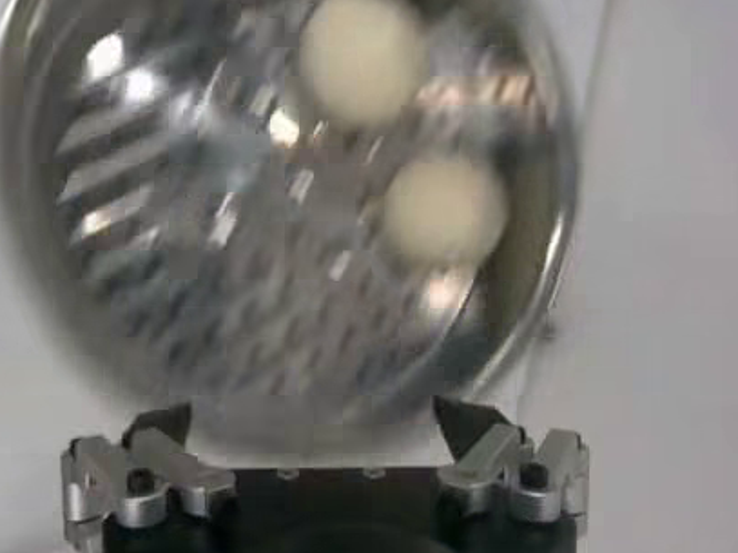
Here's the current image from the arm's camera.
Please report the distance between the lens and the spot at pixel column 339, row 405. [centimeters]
34.0 cm

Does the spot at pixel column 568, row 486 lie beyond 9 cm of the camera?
Yes

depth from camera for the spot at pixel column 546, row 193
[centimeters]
35.2 cm

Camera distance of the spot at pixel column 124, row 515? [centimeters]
13.8 cm

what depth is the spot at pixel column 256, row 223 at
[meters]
0.337 m

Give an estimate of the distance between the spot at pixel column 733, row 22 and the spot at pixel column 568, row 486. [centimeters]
54.9 cm

